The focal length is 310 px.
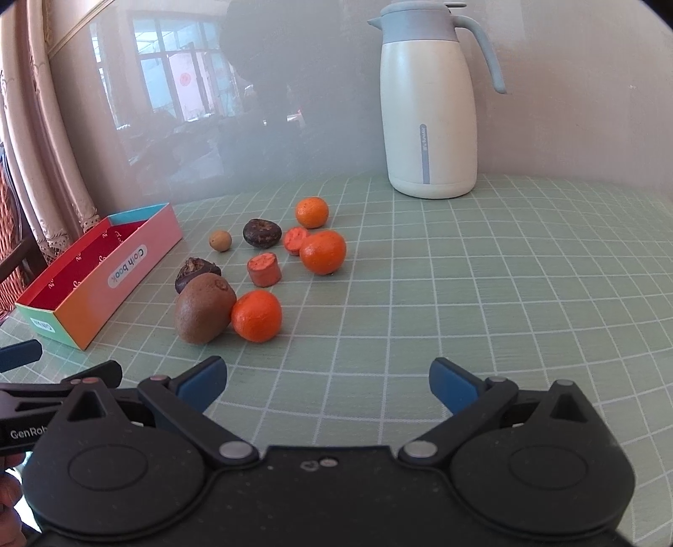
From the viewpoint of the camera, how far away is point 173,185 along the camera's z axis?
613 mm

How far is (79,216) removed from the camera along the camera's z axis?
61.5 cm

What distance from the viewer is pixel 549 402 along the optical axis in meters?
0.066

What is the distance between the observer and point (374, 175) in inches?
19.89

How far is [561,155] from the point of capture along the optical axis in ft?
1.336

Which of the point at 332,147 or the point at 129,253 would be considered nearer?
the point at 129,253

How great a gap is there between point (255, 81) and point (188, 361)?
47.2 cm

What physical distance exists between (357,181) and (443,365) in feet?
1.417

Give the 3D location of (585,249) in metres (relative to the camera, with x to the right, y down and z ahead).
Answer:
(0.286, -0.041, 0.262)

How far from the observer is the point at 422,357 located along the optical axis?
8.21 inches

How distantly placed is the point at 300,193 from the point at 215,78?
28.6 cm

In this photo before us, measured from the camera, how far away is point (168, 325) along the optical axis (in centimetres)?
28.3

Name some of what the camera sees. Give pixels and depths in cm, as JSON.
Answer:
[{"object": "single white jug", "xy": [427, 109], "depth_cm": 32.6}, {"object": "kiwi", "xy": [204, 308], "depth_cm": 22.6}]

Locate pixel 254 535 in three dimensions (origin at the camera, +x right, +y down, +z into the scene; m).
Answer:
(-0.011, 0.038, 0.035)

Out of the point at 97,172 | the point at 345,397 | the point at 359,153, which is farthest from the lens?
the point at 97,172

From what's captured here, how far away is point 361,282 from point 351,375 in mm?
103

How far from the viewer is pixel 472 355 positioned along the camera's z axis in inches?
7.88

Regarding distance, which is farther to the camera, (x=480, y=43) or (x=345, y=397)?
(x=480, y=43)
